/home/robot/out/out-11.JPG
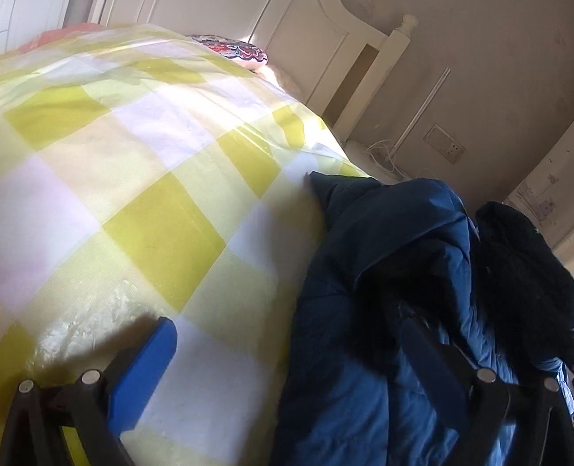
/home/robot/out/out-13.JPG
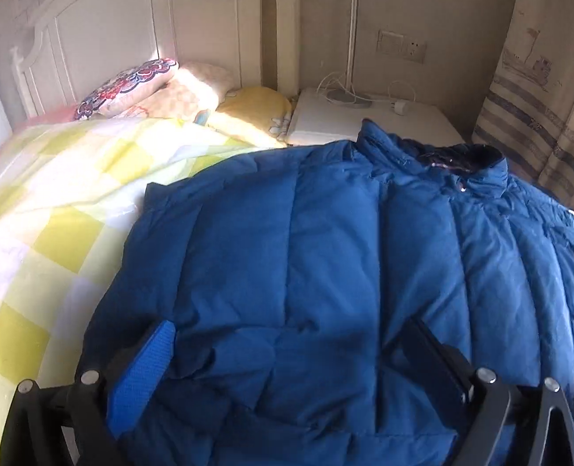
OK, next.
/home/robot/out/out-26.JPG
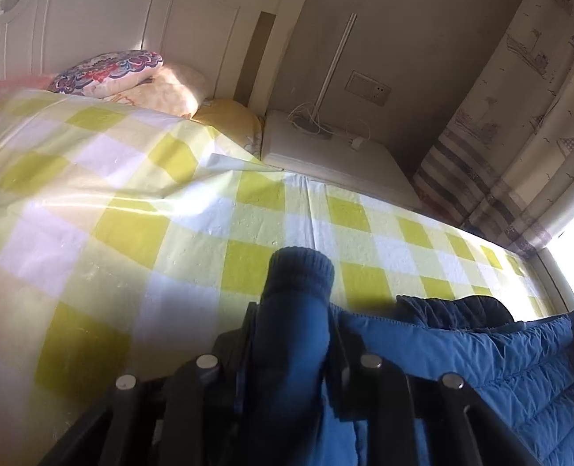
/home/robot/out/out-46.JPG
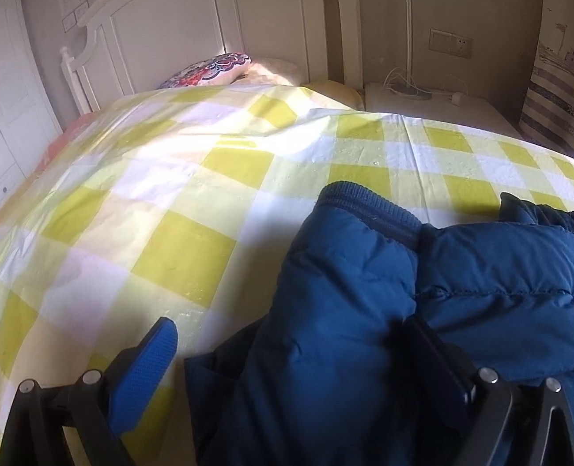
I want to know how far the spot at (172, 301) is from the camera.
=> Approximately 154 millimeters
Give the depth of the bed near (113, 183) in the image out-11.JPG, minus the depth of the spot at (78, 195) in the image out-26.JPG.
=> -56 millimeters
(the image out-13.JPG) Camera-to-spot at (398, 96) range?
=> Approximately 844 millimeters
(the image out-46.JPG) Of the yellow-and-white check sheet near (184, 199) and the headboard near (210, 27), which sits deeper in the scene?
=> The headboard
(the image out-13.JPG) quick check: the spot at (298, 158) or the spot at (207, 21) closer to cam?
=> The spot at (298, 158)
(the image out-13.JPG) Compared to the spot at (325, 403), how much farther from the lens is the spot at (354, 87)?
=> Approximately 753 millimeters
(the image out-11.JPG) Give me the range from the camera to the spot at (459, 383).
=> Approximately 64 millimeters
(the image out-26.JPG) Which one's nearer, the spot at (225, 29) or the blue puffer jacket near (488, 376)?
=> The blue puffer jacket near (488, 376)
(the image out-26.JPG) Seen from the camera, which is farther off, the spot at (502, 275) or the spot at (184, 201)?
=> The spot at (502, 275)
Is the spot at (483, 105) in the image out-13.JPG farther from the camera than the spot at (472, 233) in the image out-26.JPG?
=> No
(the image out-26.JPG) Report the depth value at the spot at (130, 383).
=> Approximately 64 millimeters
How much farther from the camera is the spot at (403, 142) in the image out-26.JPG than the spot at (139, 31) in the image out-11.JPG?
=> 818 millimeters
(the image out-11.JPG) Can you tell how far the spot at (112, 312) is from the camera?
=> Approximately 89 millimeters
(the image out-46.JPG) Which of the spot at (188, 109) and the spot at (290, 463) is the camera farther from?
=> The spot at (188, 109)
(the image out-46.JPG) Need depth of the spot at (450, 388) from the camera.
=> Approximately 64 millimeters
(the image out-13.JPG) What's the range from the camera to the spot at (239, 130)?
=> Approximately 661 millimeters
